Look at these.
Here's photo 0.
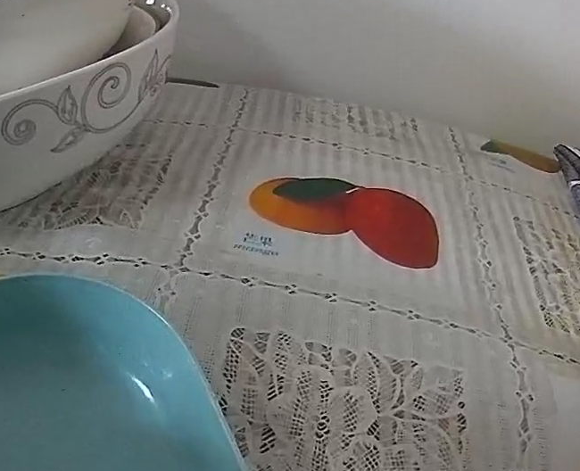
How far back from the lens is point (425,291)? around 8.3 inches
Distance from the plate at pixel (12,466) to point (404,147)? around 9.8 inches
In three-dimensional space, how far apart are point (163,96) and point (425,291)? around 7.5 inches
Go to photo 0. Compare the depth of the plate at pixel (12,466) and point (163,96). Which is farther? point (163,96)
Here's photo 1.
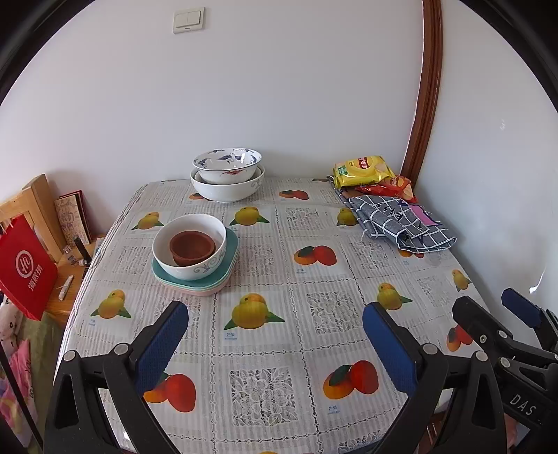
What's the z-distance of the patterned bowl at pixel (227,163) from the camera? around 23.2 inches
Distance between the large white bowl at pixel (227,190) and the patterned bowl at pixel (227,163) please around 6.5 inches
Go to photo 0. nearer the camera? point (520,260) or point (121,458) point (121,458)
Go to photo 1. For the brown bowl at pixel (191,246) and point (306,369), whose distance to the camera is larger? the brown bowl at pixel (191,246)
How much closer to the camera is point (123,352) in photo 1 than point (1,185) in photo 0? 4.6 inches
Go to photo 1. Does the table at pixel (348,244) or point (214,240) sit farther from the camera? the table at pixel (348,244)
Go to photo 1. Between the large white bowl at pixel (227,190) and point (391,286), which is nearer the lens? point (391,286)
